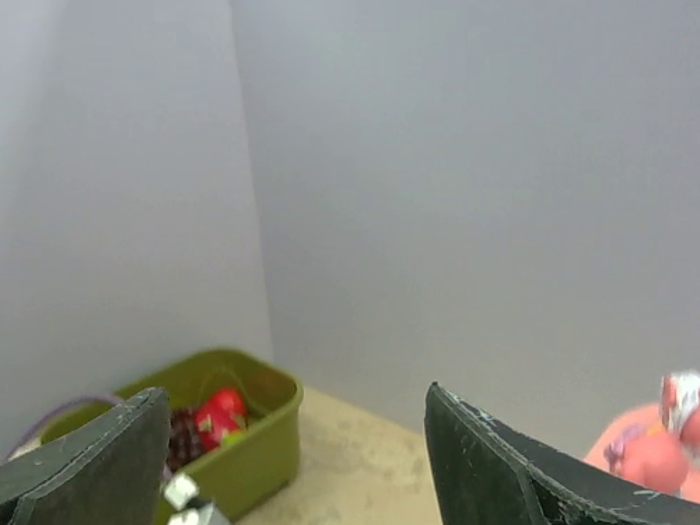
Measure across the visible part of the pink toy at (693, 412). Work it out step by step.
Real size ≈ 6.5 cm
Edge pixels: (693, 371), (693, 462)
Size in the image = 462 - 371 = 91 px
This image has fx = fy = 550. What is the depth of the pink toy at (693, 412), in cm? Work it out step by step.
Depth = focal length · real size / size in the image = 550 · 6.5 / 91 = 39.3 cm
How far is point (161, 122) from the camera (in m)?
0.909
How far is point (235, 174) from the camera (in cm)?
104.7
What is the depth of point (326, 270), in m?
1.029
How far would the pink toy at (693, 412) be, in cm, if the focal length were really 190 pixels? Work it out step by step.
Depth = focal length · real size / size in the image = 190 · 6.5 / 91 = 13.6 cm
